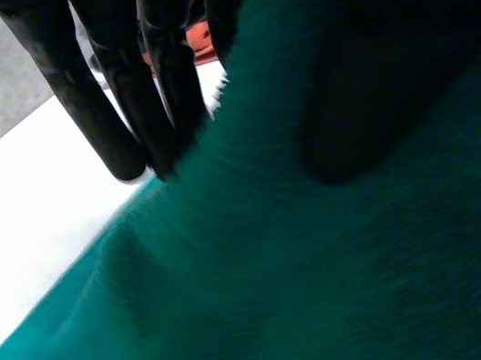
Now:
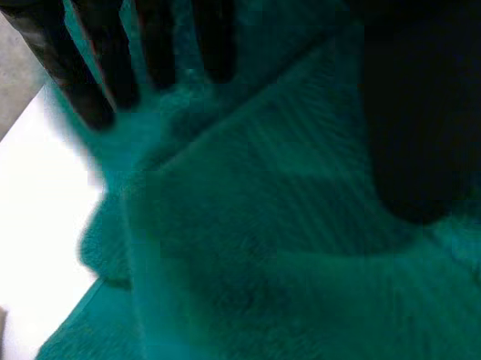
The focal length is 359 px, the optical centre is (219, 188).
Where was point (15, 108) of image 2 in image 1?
out of view
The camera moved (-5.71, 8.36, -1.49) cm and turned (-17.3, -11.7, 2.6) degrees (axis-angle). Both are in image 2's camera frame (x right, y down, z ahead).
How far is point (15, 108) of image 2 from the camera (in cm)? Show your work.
In image 1: out of view, so can't triangulate
Depth ≈ 52.4 cm
